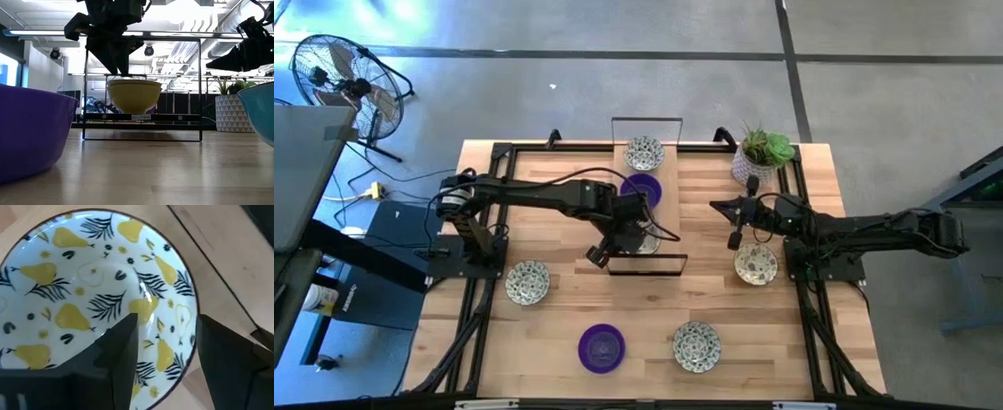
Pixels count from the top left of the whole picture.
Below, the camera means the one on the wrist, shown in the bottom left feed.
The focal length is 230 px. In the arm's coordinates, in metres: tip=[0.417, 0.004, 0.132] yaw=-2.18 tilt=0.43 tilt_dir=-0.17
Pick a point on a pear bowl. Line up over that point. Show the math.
Pear bowl: pixel (65, 292)
Spot straight below the gripper: (176, 321)
Gap right in the image ≈ -0.074 m
Gap up in the image ≈ 0.018 m
Image right, in the arm's axes = (cos(yaw), sin(yaw)) = (cos(-2.18), sin(-2.18)) = (-0.572, -0.820)
Image up, in the arm's axes = (-sin(yaw), cos(yaw)) = (0.820, -0.572)
Move = gap right · image right + gap up · image up = -0.074 · (-0.572, -0.820) + 0.018 · (0.820, -0.572) = (0.057, 0.050) m
Goal = tip + move = (0.417, 0.004) + (0.057, 0.050) = (0.474, 0.054) m
Length of the move = √(0.057² + 0.050²) = 0.076 m
Lined up before the move (within 0.02 m)? 0.076 ≥ 0.02, so no
